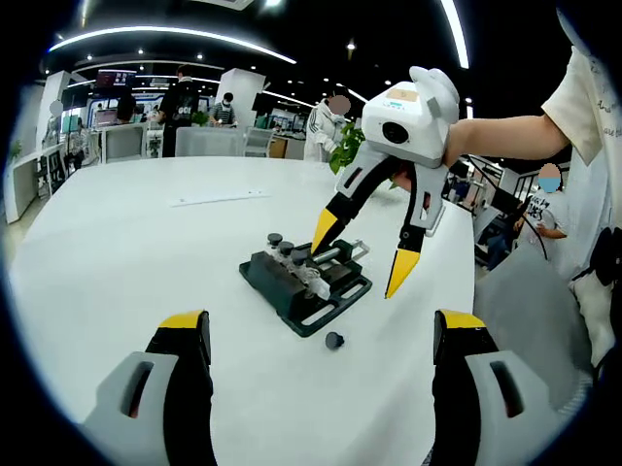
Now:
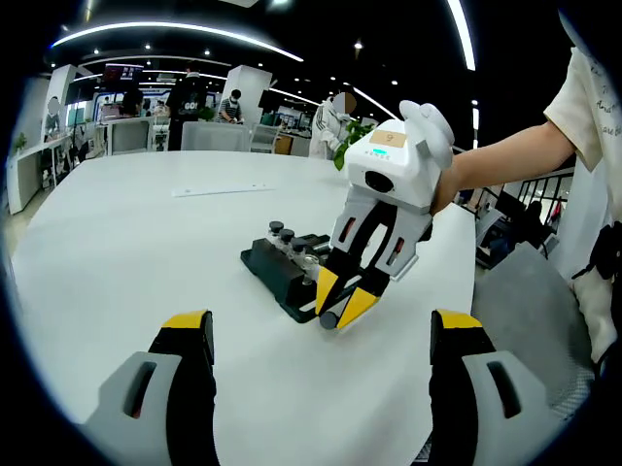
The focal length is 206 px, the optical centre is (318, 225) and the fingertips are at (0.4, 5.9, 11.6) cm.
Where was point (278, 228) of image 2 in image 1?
[277, 241]
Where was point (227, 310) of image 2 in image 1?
[227, 323]
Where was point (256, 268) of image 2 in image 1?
[255, 281]
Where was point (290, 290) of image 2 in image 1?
[292, 305]
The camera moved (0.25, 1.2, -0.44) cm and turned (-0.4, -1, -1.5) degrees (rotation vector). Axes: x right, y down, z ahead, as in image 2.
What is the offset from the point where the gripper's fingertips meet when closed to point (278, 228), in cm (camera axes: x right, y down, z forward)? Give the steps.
Match in image 1: (277, 241)
Lens distortion: small
With the camera's turn undone = (277, 241) rotated by (0.4, 1, 1.5) degrees = (280, 238)
Shift in y = 238 - 228 = 10 px
Pixels from centre = 238 - 225 = 13 px
Depth = (focal length * move down - pixels from centre * move ahead) / shift = (206 * 1.2 - 13 * (-0.44)) / 10 = (247.2 - (-5.72)) / 10 = 252.92 / 10 = 25.3 cm
Right of the camera = (x - centre x) * depth / focal length = (278 - 318) * 25.3 / 206 = -4.9 cm
Down from the camera = (y - centre y) * depth / focal length = (228 - 225) * 25.3 / 206 = 0.4 cm
From the fingertips = (right, down, depth) - fingertips = (-4.9, 0.4, 25.3) - (0.4, 5.9, 11.6) = (-5.3, -5.5, 13.7) cm
Between the fingers? no
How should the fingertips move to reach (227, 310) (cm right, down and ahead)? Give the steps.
Match in image 1: (227, 323)
Lens distortion: too large to triangulate
Depth ~ 19.0 cm
Right of the camera ~ -9.6 cm
Down from the camera ~ 9.1 cm
From the fingertips = (right, down, depth) - fingertips = (-9.6, 9.1, 19.0) - (0.4, 5.9, 11.6) = (-10.0, 3.2, 7.4) cm
Between the fingers? no
